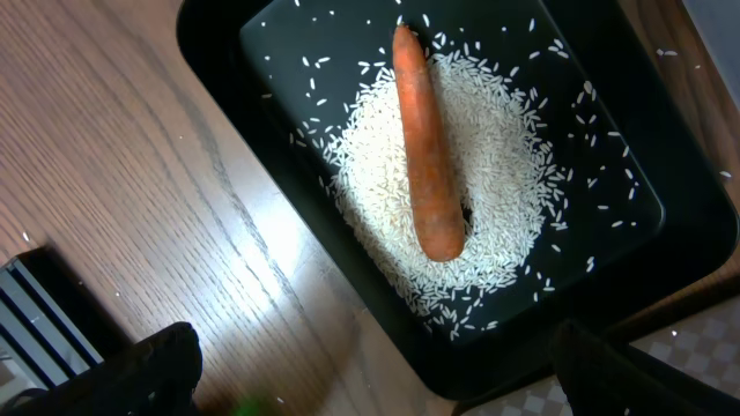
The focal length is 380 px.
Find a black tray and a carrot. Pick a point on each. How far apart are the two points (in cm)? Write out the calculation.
Black tray: pixel (661, 253), depth ≈ 22.1 cm
Carrot: pixel (435, 201), depth ≈ 21.0 cm
Gap across the image ≈ 14.1 cm
Depth gap = 22.1 - 21.0 = 1.1 cm
Distance = √(gap across the image² + depth gap²) = √(14.1² + 1.1²) = 14.1 cm
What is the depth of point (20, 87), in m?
0.247
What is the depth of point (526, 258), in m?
0.238
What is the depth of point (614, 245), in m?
0.233
